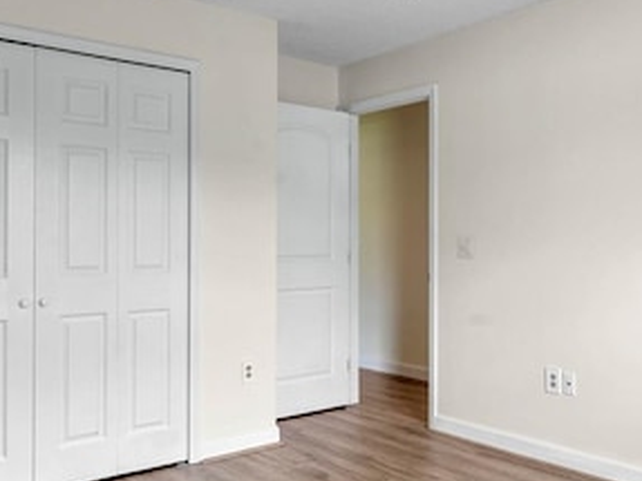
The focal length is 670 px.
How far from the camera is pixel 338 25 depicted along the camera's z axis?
4.11 m

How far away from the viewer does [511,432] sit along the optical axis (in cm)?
379

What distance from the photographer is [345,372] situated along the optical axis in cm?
488

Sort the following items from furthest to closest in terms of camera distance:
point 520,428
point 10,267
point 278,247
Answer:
point 278,247, point 520,428, point 10,267

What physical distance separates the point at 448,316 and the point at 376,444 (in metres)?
0.90

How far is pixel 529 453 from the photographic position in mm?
3668

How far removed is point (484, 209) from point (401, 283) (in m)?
2.13

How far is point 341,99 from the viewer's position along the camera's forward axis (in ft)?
16.7

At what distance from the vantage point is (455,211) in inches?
164

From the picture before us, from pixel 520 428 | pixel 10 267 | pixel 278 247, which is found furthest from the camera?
pixel 278 247

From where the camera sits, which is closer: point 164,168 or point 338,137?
point 164,168

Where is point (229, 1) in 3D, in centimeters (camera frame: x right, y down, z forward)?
(-50, -132, 377)

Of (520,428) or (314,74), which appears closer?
(520,428)

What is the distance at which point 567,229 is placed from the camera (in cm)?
353

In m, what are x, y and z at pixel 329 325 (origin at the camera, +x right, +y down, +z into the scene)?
(0.08, 0.61, 4.80)

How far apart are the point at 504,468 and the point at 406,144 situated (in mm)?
3246

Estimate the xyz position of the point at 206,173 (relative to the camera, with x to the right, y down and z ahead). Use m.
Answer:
(-0.63, -0.37, 3.81)

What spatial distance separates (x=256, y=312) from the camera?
400 centimetres

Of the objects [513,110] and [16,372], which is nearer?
[16,372]

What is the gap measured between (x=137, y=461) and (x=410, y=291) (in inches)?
120

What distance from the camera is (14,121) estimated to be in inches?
127

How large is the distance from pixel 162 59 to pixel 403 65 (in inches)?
66.2

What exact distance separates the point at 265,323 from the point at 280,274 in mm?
622
